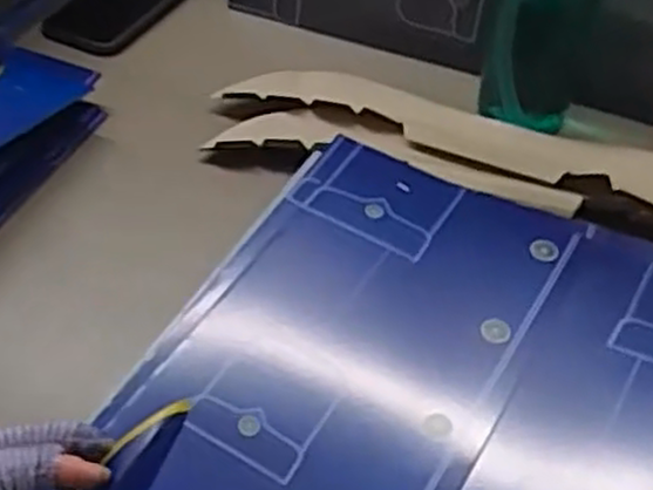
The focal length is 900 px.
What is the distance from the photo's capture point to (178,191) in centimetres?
66.7

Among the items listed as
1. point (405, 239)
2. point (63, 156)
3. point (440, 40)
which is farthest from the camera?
point (440, 40)

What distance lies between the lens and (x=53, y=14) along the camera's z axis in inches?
31.63

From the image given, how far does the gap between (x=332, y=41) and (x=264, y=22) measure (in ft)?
0.227

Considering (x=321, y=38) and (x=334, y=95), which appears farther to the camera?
(x=321, y=38)

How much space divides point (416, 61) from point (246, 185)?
208 mm

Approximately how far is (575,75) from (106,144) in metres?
0.386

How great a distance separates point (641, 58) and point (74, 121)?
44.9cm

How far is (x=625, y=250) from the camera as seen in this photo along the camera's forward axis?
0.537 meters

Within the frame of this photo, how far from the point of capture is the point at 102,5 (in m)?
0.824

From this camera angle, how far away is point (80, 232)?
64.4cm

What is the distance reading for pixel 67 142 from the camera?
0.668 m

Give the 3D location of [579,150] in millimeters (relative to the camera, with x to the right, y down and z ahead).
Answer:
(186, -69, 663)

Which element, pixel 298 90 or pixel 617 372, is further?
pixel 298 90

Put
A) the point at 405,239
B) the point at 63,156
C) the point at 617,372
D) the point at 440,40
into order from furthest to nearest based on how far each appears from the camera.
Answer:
the point at 440,40 > the point at 63,156 > the point at 405,239 > the point at 617,372

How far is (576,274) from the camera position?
522 mm

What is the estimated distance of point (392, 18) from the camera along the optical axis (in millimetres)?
757

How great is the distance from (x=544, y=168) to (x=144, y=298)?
0.300 metres

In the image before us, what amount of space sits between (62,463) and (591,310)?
0.954ft

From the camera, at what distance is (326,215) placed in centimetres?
55.5

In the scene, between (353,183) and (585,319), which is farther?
(353,183)

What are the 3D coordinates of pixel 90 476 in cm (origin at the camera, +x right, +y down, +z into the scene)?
(-10.0, 9.8, 38.6)

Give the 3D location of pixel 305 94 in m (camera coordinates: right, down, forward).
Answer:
(-0.016, -0.115, 0.690)
